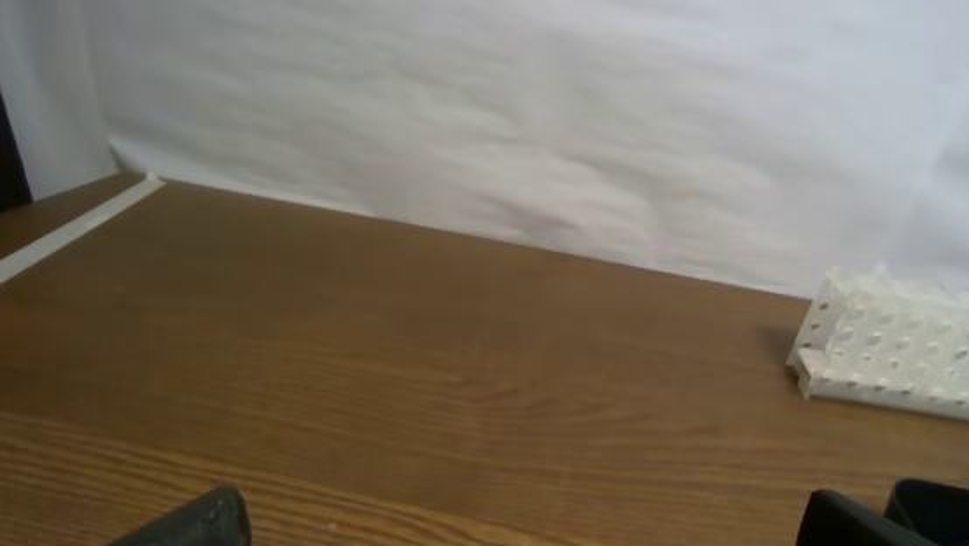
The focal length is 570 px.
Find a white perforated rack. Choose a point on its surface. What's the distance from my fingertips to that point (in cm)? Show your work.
Where the fingertips would meet: pixel (521, 525), depth ≈ 9.7 cm
White perforated rack: pixel (919, 347), depth ≈ 42.7 cm
Forward = object depth - fingertip depth = 42.7 - 9.7 = 33.0 cm
Right of the fingertips ≈ 30.2 cm
Down from the fingertips ≈ -1.3 cm
Distance = √(forward² + right² + down²) = √(33.0² + 30.2² + (-1.3)²) = 44.8 cm
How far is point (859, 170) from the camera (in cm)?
54.8
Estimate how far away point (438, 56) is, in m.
0.55
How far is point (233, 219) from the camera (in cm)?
59.2
